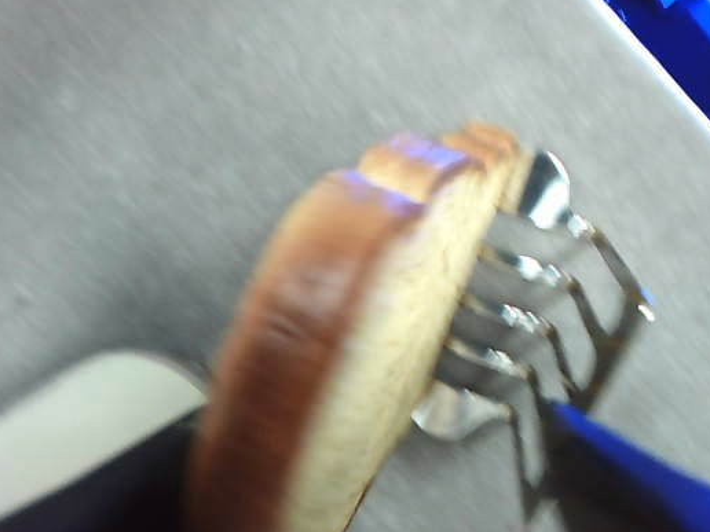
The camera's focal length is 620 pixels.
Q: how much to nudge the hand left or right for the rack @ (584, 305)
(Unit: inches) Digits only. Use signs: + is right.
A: 2.9
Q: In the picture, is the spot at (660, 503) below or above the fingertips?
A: below
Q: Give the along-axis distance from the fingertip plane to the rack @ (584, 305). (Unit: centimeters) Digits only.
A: 9.0
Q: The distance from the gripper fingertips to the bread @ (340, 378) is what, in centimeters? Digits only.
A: 4.9
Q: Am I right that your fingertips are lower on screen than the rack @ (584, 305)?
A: yes
